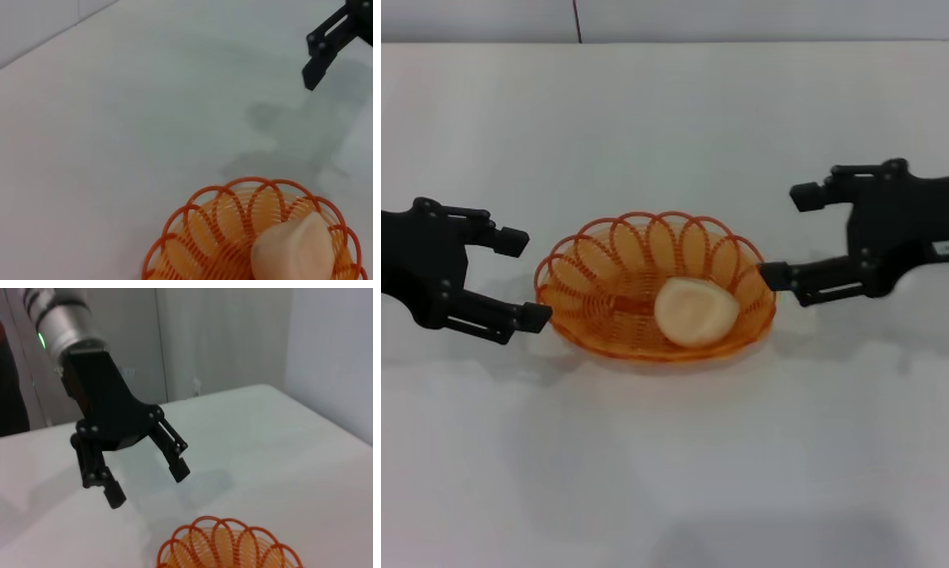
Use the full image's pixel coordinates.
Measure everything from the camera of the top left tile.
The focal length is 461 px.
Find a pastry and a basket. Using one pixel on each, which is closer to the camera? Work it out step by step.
Pastry: pixel (292, 258), depth ~ 28.0 cm
Basket: pixel (218, 246), depth ~ 33.1 cm
Depths: 28.0 < 33.1
Closer: pastry
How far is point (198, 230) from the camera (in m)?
0.326
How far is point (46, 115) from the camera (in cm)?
45.0
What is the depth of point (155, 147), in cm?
43.8
